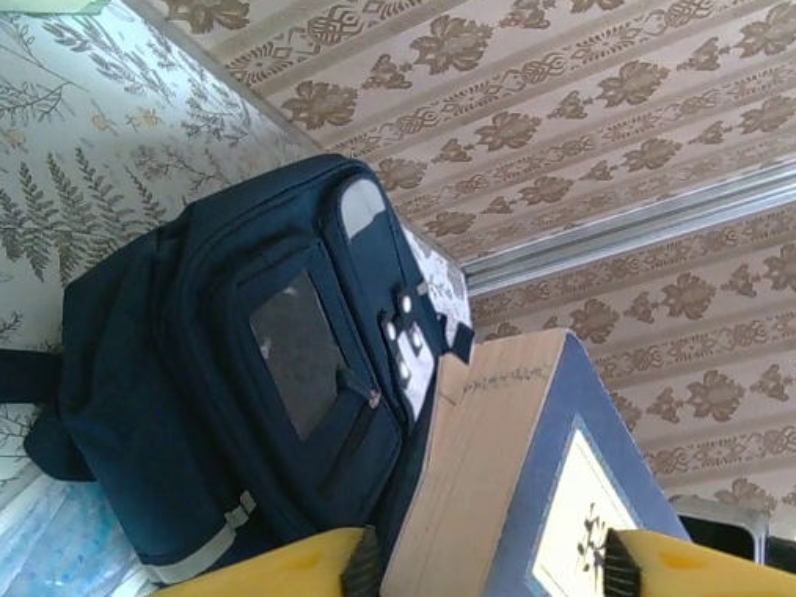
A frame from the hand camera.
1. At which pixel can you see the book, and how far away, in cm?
column 515, row 538, 9.9 centimeters
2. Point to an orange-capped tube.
Orange-capped tube not visible.
